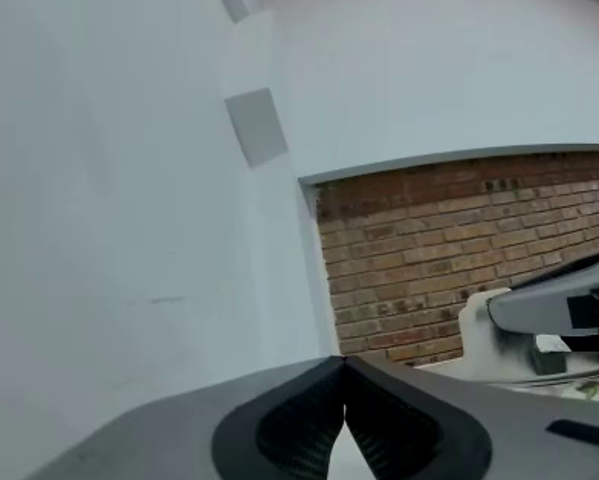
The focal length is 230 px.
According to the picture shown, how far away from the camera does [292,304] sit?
0.691 metres

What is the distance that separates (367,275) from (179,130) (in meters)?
0.750

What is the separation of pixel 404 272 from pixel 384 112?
61.8 cm

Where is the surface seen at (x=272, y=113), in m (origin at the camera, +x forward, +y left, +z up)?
(0.692, 0.094, 0.400)

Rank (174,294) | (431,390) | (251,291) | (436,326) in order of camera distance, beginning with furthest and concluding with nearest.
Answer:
1. (436,326)
2. (251,291)
3. (174,294)
4. (431,390)

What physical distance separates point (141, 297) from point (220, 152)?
17.94 inches

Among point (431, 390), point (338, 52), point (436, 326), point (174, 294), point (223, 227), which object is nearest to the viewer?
point (431, 390)

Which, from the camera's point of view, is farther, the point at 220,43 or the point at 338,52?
the point at 338,52

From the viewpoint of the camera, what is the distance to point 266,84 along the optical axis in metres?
0.649

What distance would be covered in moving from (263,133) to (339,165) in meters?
0.280

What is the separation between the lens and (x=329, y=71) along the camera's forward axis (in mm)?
841

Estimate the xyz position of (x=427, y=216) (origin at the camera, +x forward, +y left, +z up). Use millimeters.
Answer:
(811, -496, 96)

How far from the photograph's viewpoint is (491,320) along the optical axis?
0.430ft

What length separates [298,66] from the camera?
88.2 cm

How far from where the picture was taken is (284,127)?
2.478 feet

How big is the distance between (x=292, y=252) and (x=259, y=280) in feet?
0.441

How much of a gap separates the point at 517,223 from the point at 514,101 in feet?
1.738

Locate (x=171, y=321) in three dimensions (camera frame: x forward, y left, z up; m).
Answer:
(0.368, 0.221, -0.136)

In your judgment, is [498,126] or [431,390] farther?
[498,126]

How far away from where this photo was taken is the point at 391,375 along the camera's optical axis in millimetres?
76

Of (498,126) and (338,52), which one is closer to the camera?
(498,126)

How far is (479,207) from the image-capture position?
0.754 meters

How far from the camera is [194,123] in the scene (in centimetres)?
53.0
